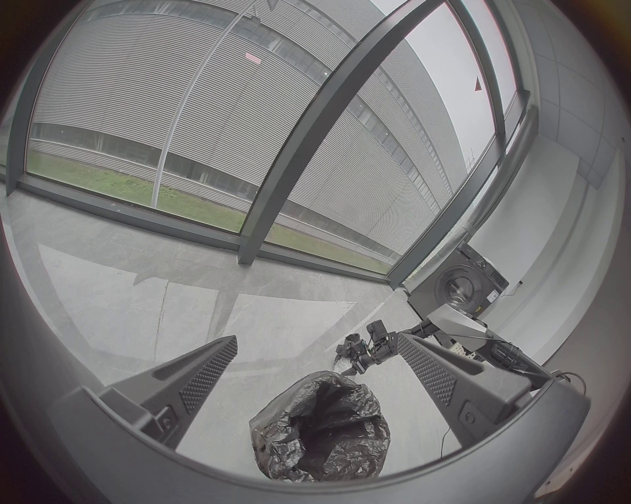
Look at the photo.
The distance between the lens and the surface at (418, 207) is 114.9 cm.
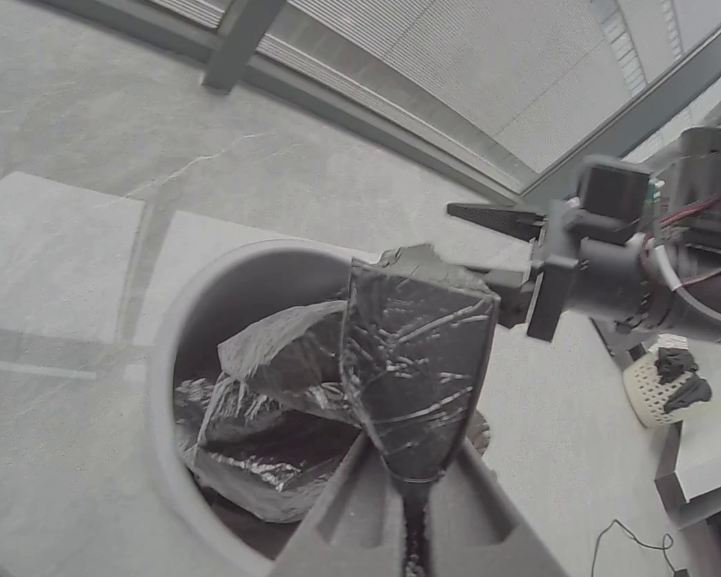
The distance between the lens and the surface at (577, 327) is 126.8 cm.
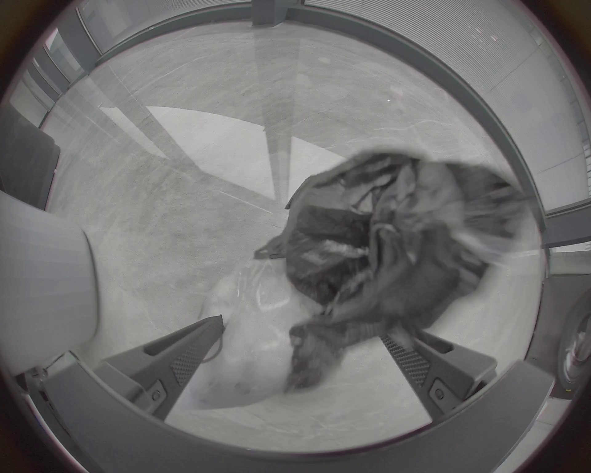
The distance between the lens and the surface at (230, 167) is 21.4 cm.
